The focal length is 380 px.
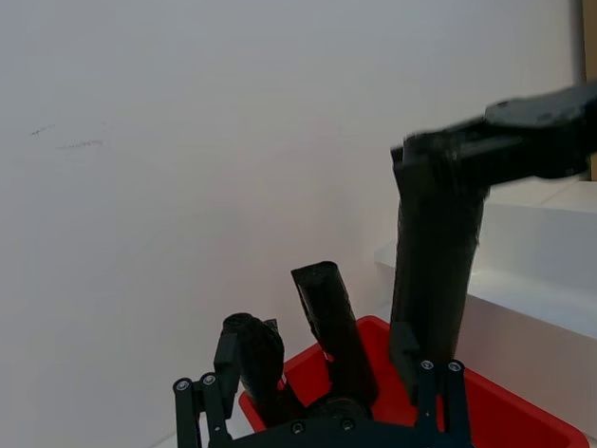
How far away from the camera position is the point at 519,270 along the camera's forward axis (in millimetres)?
515

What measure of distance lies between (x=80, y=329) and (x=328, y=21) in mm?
465

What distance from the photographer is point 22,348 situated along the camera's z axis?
363mm

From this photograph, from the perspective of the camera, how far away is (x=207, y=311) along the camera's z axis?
0.444 m

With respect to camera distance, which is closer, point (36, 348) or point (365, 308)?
point (36, 348)

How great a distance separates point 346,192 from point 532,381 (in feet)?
0.982

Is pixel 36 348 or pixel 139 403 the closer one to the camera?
pixel 36 348

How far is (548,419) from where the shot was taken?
26.5cm

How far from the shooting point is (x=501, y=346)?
34.3cm

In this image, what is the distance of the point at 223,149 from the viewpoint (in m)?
0.436

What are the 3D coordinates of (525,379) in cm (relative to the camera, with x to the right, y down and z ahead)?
(20.8, 14.2, 34.1)

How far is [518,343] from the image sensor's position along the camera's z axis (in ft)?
1.072

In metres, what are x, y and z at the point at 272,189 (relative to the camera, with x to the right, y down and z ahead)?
(-0.032, -0.044, 0.469)

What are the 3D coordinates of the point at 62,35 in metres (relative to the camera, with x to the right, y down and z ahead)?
(-0.227, -0.181, 0.353)

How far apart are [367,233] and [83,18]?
1.379ft

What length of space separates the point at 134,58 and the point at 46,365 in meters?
0.324

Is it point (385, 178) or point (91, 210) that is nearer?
point (91, 210)

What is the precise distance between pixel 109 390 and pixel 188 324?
0.340 feet

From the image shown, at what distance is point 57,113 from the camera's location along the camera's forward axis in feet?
1.175

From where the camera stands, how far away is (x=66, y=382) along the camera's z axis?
383mm

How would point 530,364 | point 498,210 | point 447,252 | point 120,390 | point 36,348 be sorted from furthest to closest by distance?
1. point 498,210
2. point 120,390
3. point 36,348
4. point 530,364
5. point 447,252

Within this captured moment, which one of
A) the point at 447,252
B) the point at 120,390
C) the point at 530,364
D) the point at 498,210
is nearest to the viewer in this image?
the point at 447,252

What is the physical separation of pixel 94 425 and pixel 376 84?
54.1 centimetres
